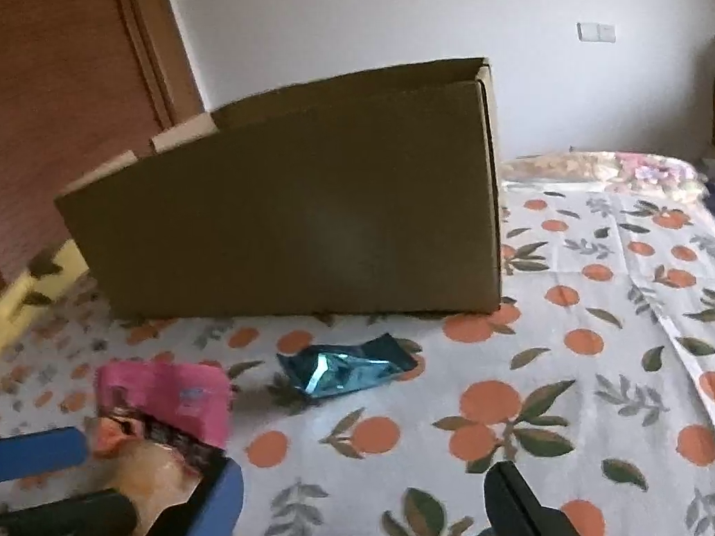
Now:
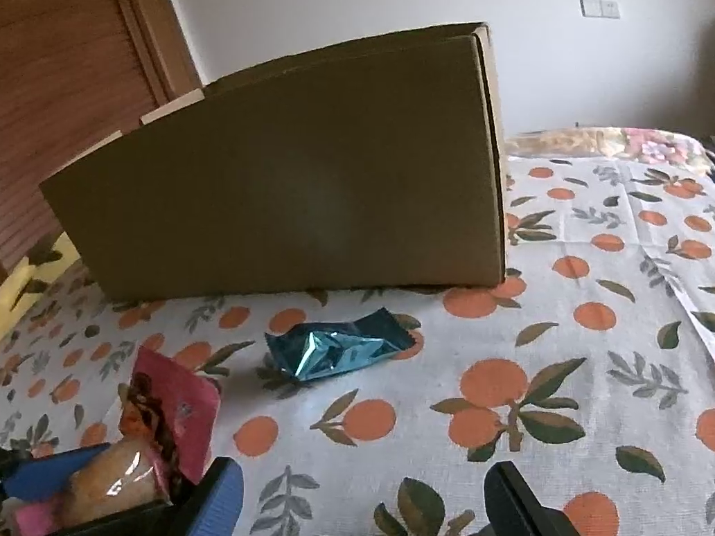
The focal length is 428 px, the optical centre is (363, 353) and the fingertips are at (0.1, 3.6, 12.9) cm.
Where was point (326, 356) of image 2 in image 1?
[335, 376]
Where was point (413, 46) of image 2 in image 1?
[421, 90]
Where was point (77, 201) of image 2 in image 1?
[91, 221]
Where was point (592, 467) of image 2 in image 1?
[580, 478]
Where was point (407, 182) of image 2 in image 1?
[412, 216]
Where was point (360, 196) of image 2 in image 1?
[368, 228]
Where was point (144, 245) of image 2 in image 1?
[156, 266]
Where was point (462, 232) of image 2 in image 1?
[462, 262]
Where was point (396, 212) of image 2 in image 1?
[401, 243]
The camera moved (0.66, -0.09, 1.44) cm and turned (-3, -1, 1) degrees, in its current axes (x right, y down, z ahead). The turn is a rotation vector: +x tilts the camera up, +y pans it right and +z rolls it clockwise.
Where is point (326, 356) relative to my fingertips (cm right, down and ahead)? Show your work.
Match in image 1: (335, 376)
Lens distortion: small
Corrected for the turn = (335, 376) rotated by (3, 1, -1) degrees = (343, 354)
Parallax in x = 343 - 326 = 17 px
Pixels from centre = 343 - 363 = -20 px
Depth = (focal length * move right - pixels from centre * move ahead) / parallax = (428 * 0.66 - (-20) * 1.44) / 17 = (282.48 - (-28.8)) / 17 = 311.28 / 17 = 18.3 cm
Right of the camera = (x - centre x) * depth / focal length = (326 - 363) * 18.3 / 428 = -1.6 cm
Down from the camera = (y - centre y) * depth / focal length = (356 - 353) * 18.3 / 428 = 0.1 cm
Offset = (right, down, depth) - fingertips = (-1.6, 0.1, 18.3) - (0.1, 3.6, 12.9) = (-1.7, -3.5, 5.4) cm
Between the fingers? no
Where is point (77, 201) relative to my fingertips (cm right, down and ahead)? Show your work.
Match in image 1: (91, 221)
Lens distortion: too large to triangulate
Depth: about 23.3 cm
Right of the camera: about -19.8 cm
Down from the camera: about -10.5 cm
Offset = (right, down, depth) - fingertips = (-19.8, -10.5, 23.3) - (0.1, 3.6, 12.9) = (-19.9, -14.1, 10.4) cm
Between the fingers? no
